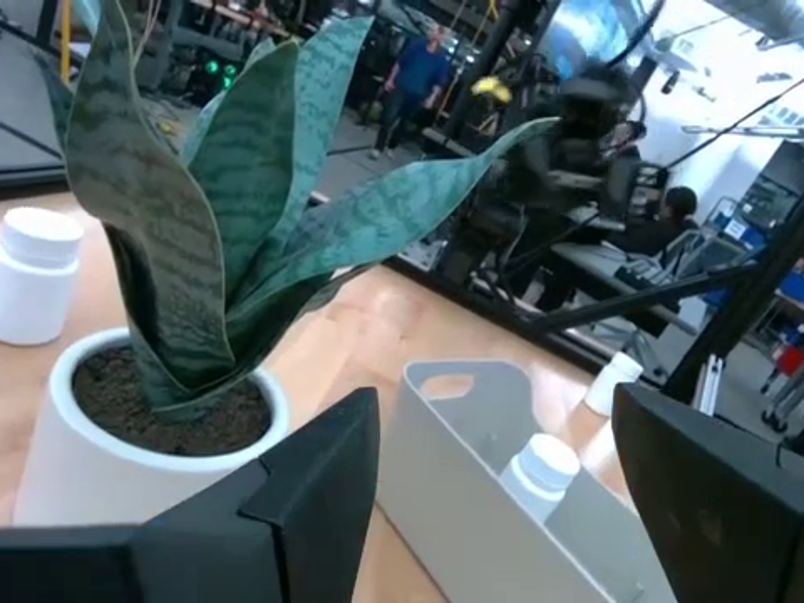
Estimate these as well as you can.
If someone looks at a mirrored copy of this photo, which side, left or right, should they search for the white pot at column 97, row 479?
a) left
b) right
b) right
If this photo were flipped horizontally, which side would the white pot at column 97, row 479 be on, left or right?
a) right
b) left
a) right
